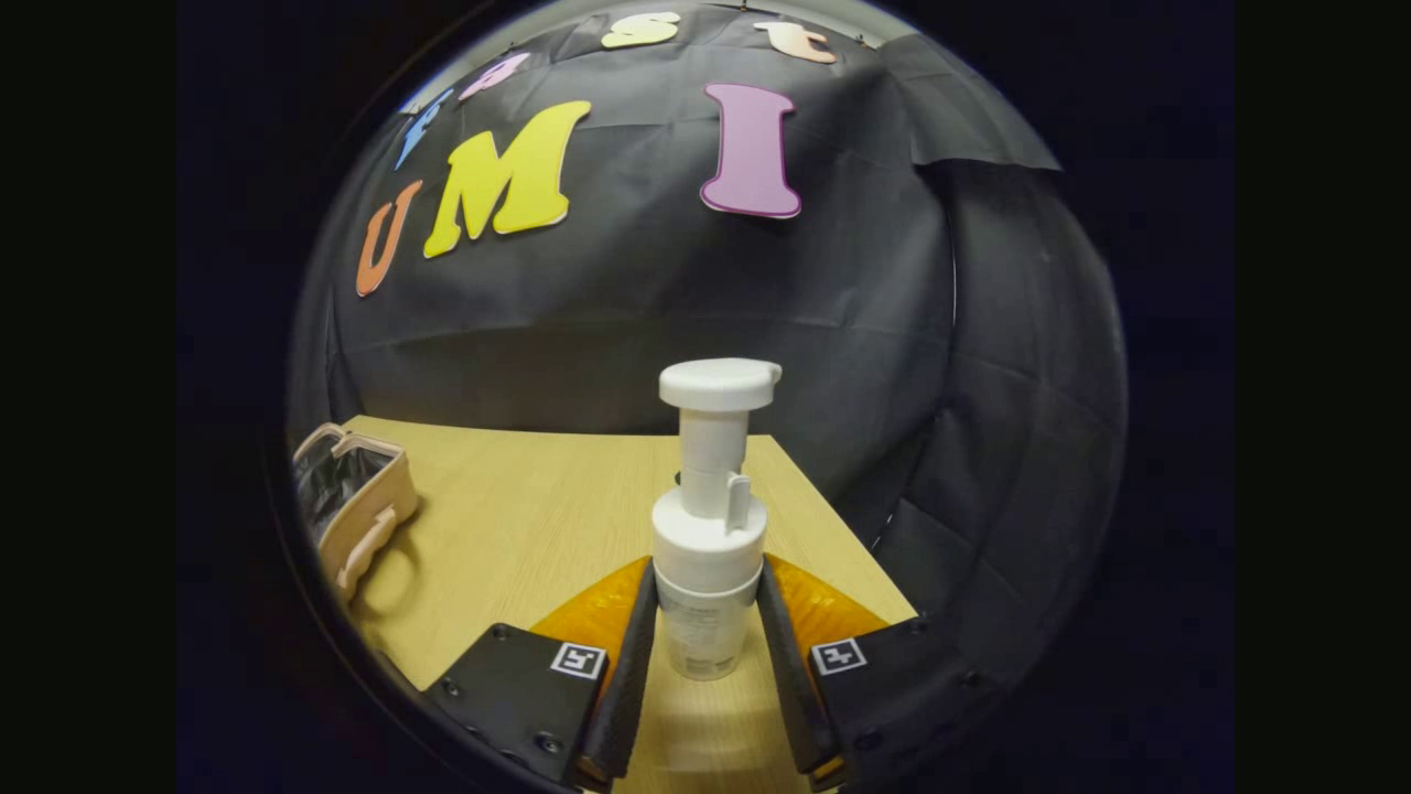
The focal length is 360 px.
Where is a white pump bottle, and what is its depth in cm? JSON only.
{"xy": [709, 540], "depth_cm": 10.6}
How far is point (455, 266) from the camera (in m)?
0.508
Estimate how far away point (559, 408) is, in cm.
65.3
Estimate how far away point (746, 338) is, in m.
0.628
